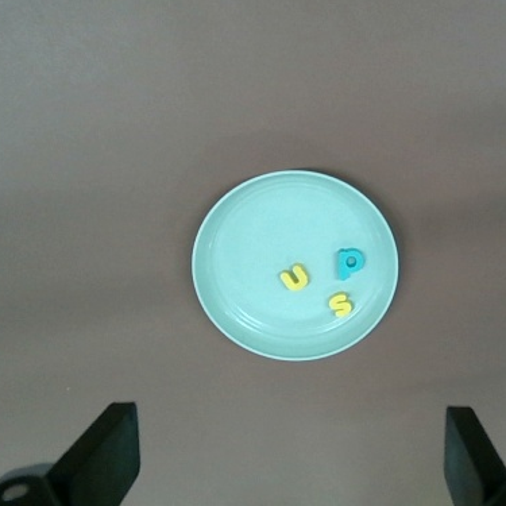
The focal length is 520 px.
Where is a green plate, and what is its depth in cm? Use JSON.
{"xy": [244, 250], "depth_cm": 51.5}
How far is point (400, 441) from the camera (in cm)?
60.2
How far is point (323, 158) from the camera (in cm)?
49.1
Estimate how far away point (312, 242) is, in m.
0.51
